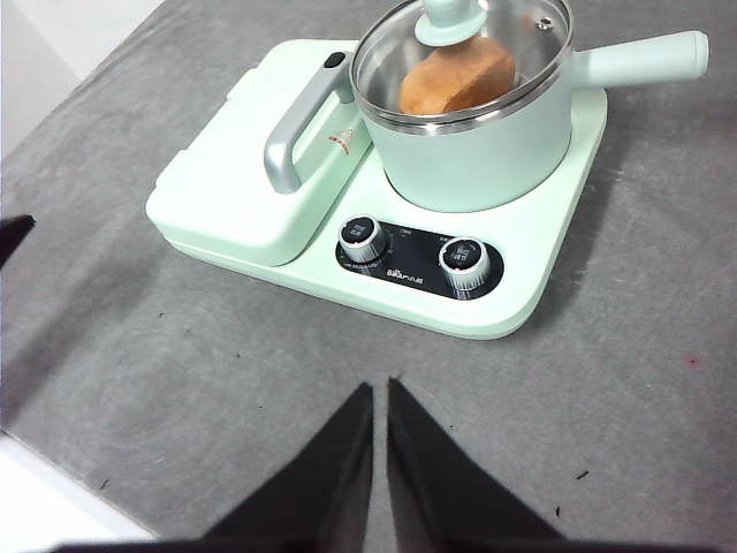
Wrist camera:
How far is the potato from where the picture was taken in centimetres? Leave out the unit.
36.1
what is distance between the lid at <461, 52> and the surface at <678, 375>
Measure in centimetres. Leave out the unit.
26.2
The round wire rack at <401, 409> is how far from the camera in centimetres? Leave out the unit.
not in view
